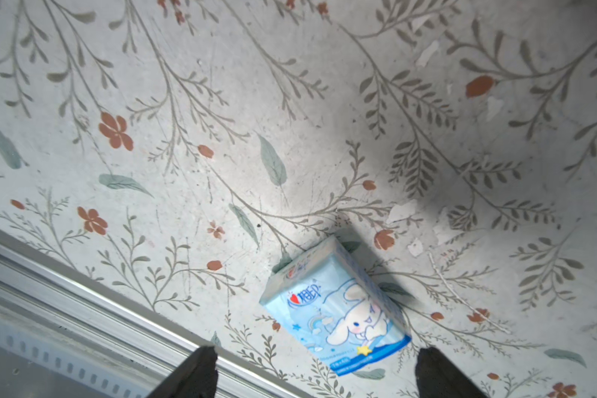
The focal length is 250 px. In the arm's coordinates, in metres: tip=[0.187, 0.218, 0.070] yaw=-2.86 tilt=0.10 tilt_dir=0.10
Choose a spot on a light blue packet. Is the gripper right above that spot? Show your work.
Light blue packet: pixel (334, 306)
Where the gripper would land: (328, 290)
Error right in the image ≈ 0.003 m
Error up in the image ≈ -0.010 m
Image right, in the arm's axes = (cos(yaw), sin(yaw)) = (cos(-2.86), sin(-2.86)) = (-0.961, -0.278)
Image up, in the arm's axes = (-sin(yaw), cos(yaw)) = (0.278, -0.961)
Move = error right · image right + error up · image up = 0.003 · (-0.961, -0.278) + (-0.010) · (0.278, -0.961) = (-0.006, 0.009) m
Target = tip + move = (0.187, 0.218) + (-0.006, 0.009) = (0.181, 0.227) m
Length of the move = √((-0.006)² + 0.009²) = 0.011 m
Lined up (within 0.02 m)? 0.011 < 0.02, so yes
